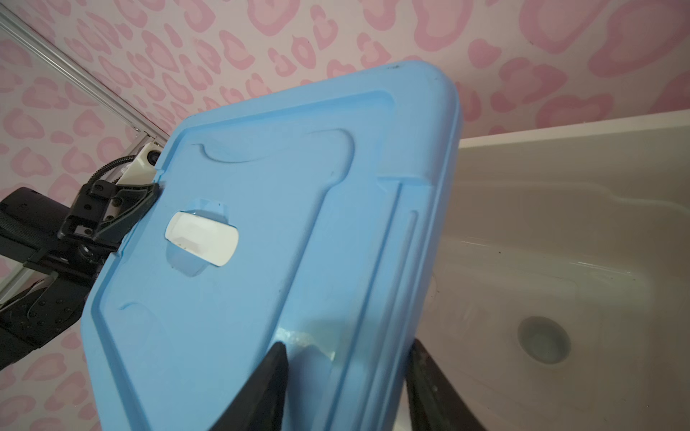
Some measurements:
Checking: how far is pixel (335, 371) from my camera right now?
3.3 in
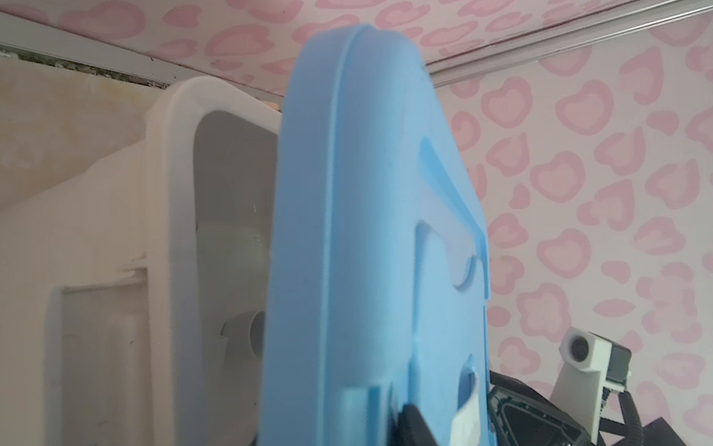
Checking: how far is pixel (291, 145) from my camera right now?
2.9 in
